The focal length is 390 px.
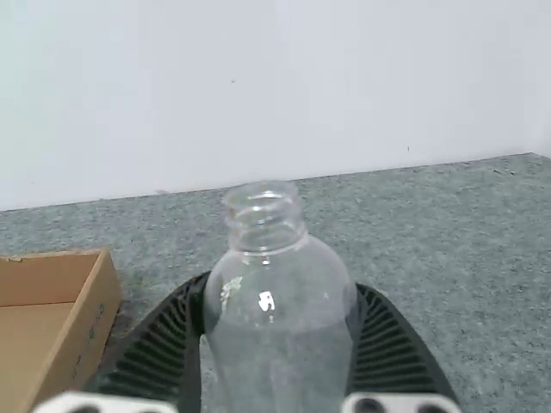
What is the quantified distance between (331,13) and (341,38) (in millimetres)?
29

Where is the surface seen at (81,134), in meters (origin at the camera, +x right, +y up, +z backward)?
(-0.227, 0.081, -0.437)

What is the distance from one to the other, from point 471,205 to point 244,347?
1.348 feet

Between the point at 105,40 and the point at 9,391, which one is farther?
the point at 105,40

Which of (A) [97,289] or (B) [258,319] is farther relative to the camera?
(A) [97,289]

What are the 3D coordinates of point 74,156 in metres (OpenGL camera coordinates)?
(-0.240, 0.058, -0.447)

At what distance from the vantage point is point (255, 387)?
11.4 centimetres

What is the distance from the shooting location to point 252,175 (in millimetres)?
503

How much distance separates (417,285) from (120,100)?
1.185 feet

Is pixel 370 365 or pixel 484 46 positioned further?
pixel 484 46

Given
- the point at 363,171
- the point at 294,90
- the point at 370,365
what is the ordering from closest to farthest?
the point at 370,365, the point at 294,90, the point at 363,171

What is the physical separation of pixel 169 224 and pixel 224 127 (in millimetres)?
133

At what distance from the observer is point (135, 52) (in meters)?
0.409

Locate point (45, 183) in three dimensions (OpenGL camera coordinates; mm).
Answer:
(-277, 27, -452)

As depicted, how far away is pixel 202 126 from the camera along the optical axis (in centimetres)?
45.9

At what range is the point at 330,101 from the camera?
47.3cm

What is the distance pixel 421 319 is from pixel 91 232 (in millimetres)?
336

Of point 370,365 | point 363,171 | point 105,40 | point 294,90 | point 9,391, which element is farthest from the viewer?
point 363,171

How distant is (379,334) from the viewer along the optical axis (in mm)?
98

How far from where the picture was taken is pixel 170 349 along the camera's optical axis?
0.093 meters

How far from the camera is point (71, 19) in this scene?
0.383m

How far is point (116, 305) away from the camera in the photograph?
31.6 centimetres
